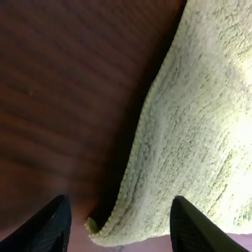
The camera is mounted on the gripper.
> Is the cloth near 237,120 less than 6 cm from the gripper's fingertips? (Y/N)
N
